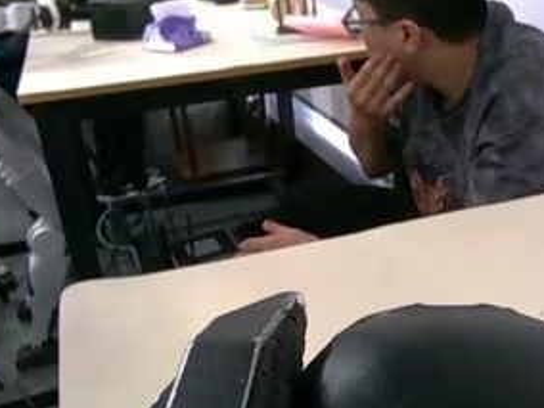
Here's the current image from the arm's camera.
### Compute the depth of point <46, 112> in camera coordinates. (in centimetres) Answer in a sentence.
In camera coordinates, point <46, 112> has a depth of 142.1 cm.

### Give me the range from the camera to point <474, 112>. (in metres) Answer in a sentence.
In camera coordinates, point <474, 112> has a depth of 1.088 m.

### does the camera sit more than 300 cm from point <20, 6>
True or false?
false

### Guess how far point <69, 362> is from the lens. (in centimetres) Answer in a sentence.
The z-distance from the camera to point <69, 362> is 64.4 cm.

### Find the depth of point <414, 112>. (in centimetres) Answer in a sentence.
Point <414, 112> sits 125.2 cm from the camera.

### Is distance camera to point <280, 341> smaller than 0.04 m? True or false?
false

